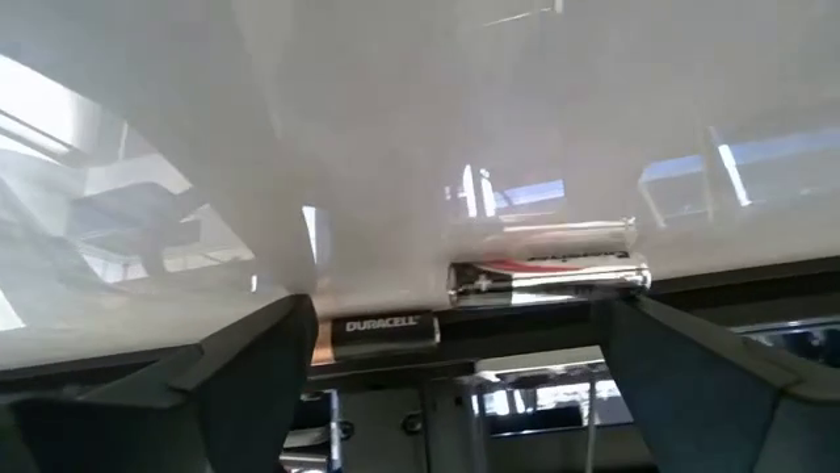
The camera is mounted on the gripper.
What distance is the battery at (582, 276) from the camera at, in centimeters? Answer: 9.3
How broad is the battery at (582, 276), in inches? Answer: 0.4
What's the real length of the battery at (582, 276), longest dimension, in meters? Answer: 0.044
